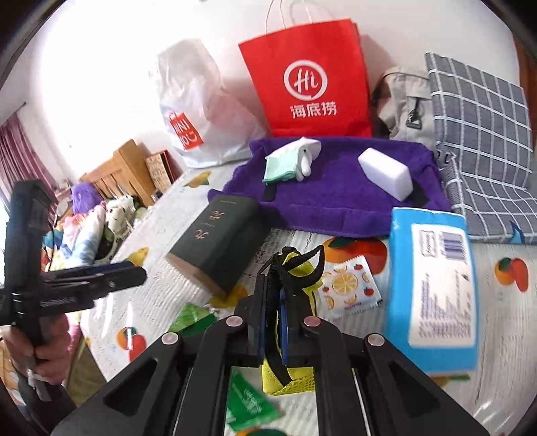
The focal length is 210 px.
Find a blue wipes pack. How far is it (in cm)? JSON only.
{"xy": [433, 288], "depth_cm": 12.2}
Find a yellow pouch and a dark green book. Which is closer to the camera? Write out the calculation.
Yellow pouch: at (295, 372), depth ≈ 8.7 cm
Dark green book: at (218, 241), depth ≈ 22.2 cm
Compare the depths: 8.7 < 22.2
Closer to the camera: yellow pouch
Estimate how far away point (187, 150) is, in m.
0.46
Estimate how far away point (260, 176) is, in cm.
38.5
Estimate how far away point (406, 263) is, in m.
0.15
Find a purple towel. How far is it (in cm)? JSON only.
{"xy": [336, 194], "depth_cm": 30.4}
